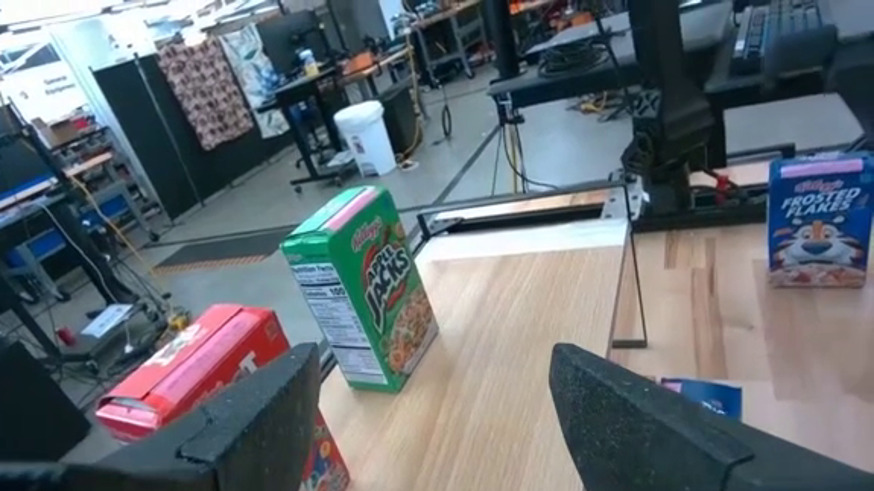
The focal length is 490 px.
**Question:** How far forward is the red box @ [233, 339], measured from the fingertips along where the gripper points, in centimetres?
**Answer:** 9.3 cm

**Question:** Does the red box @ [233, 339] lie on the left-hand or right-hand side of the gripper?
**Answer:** left

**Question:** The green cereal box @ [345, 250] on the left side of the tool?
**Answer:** yes

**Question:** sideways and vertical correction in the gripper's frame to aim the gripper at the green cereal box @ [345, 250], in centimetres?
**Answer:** left by 3.8 cm; down by 2.9 cm

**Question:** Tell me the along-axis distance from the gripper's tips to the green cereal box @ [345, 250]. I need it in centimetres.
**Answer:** 18.4 cm

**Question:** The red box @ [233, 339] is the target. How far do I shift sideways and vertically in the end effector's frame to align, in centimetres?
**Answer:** left by 7.9 cm; down by 4.2 cm

